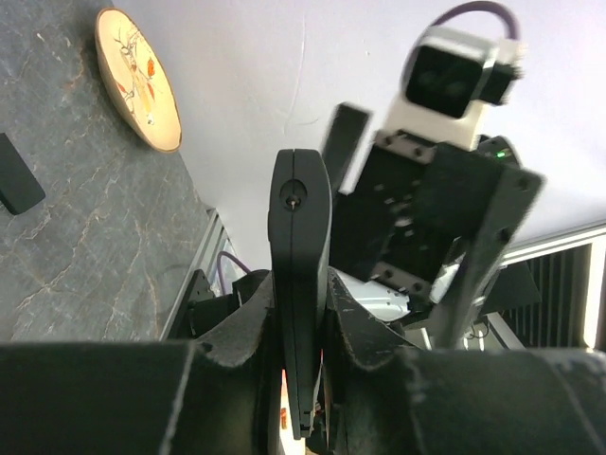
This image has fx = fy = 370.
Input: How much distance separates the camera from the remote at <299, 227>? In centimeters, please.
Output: 7.9 cm
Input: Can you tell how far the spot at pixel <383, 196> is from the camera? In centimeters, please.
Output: 23.9 cm
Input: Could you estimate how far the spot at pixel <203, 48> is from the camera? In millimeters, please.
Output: 614 mm
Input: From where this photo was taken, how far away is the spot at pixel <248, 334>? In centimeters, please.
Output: 8.4 cm
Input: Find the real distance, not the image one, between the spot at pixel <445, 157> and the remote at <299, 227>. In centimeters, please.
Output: 17.0 cm
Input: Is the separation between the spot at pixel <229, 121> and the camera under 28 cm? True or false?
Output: false
